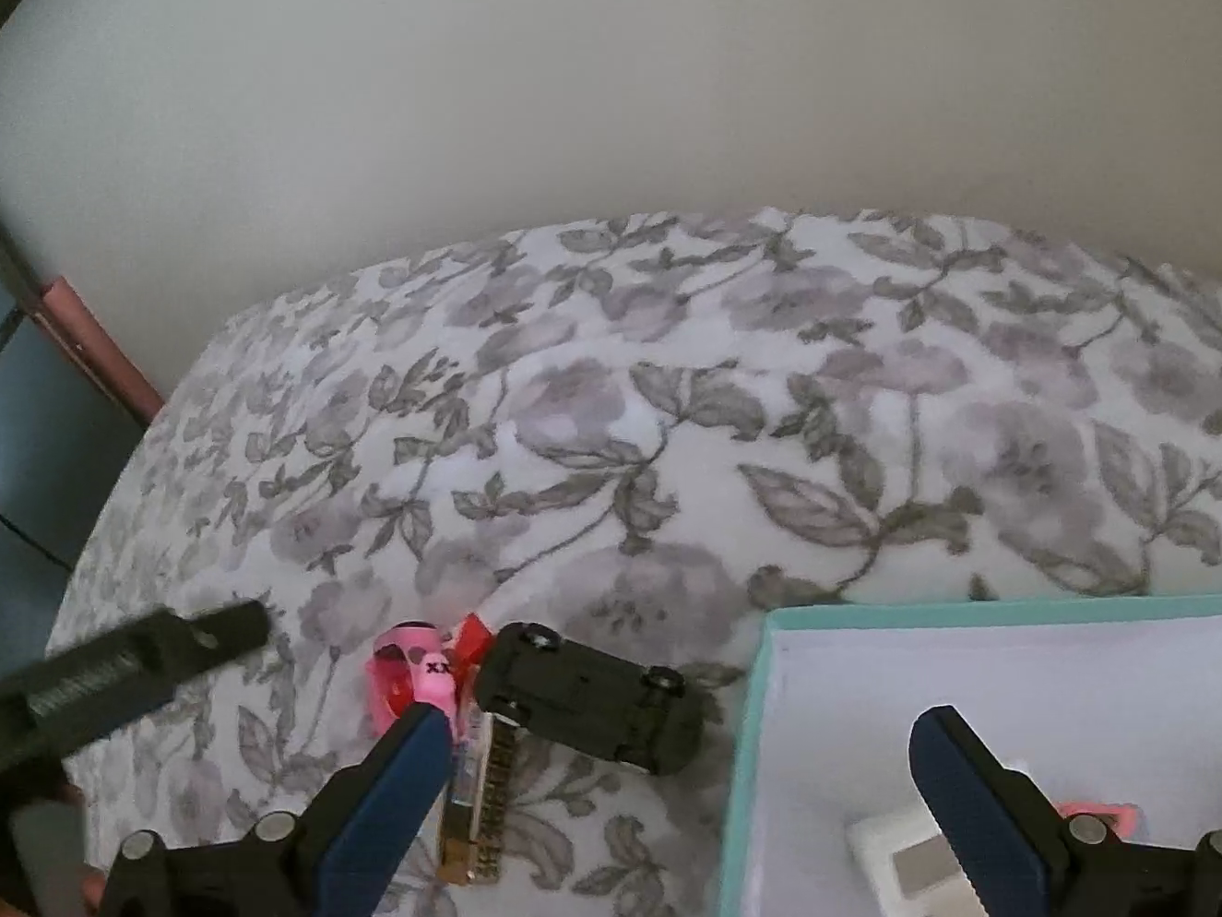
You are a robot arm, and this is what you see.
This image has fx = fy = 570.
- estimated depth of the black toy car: 176mm
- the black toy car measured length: 76mm
